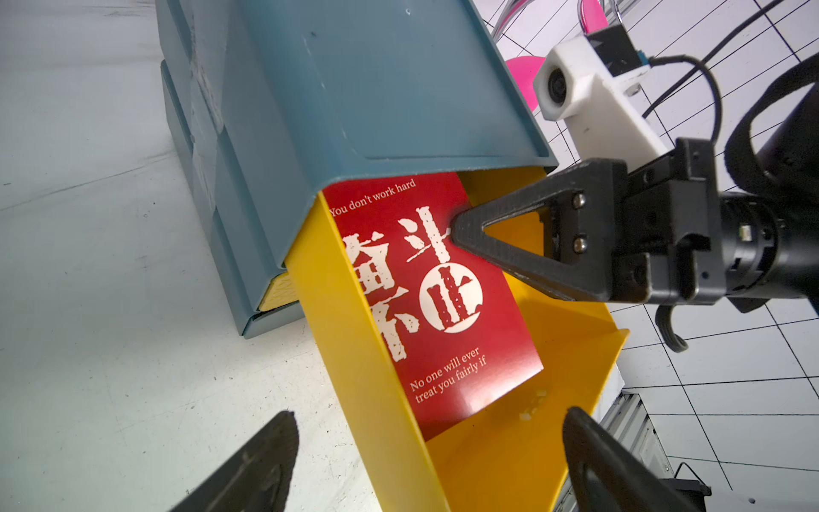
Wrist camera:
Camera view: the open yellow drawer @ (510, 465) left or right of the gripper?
right
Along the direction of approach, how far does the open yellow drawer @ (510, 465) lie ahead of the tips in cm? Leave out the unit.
1.9
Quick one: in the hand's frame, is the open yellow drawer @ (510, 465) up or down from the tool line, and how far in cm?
down 5.9
